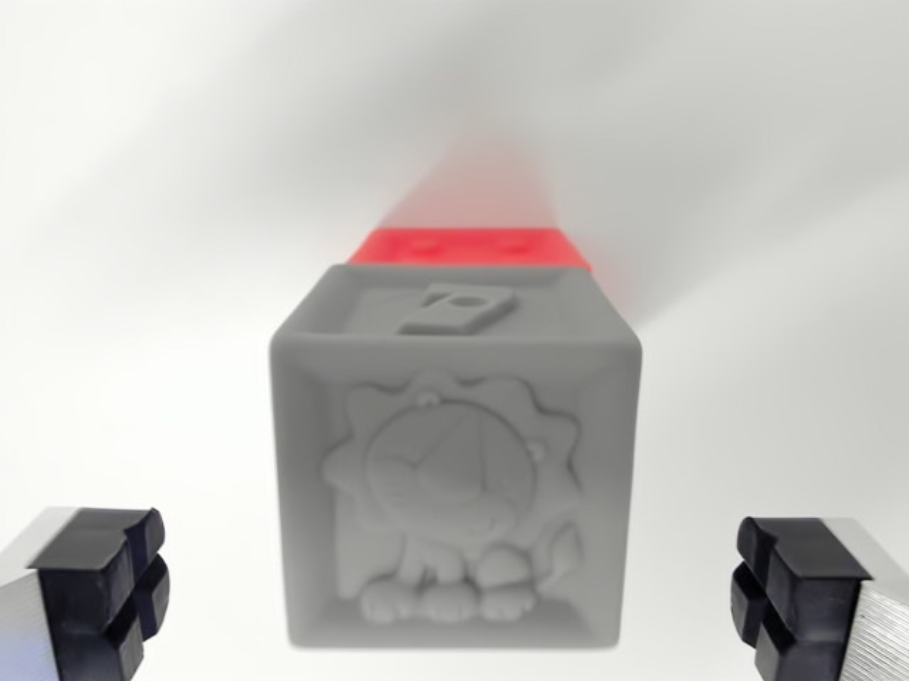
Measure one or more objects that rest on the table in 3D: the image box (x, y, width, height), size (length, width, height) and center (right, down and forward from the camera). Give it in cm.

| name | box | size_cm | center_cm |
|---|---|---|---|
| gray toy block | [271, 264, 370, 383] | [5.5, 5.3, 10.9] | [0.2, 0.9, 16.3] |

